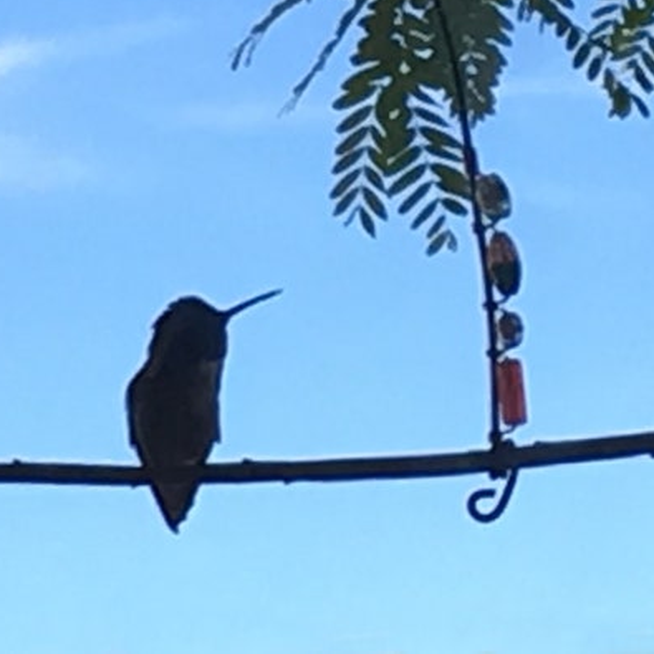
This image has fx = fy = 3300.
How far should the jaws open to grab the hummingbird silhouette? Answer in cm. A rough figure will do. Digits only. 3
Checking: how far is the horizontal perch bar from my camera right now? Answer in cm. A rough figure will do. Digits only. 114
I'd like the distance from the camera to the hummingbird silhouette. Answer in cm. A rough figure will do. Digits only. 115
